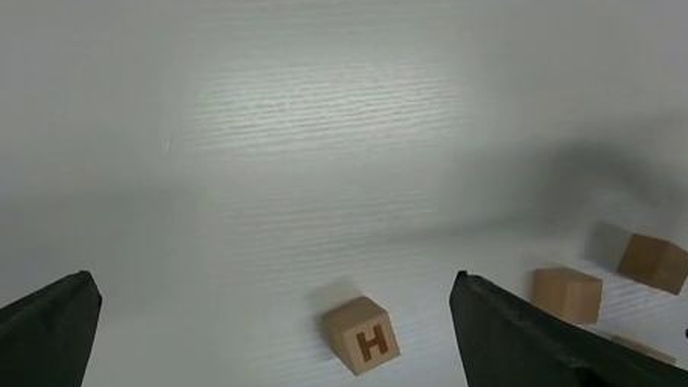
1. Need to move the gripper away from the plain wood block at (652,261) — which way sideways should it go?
left
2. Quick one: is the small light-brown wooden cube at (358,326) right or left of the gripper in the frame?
right
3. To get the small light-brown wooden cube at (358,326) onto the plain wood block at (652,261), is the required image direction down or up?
up
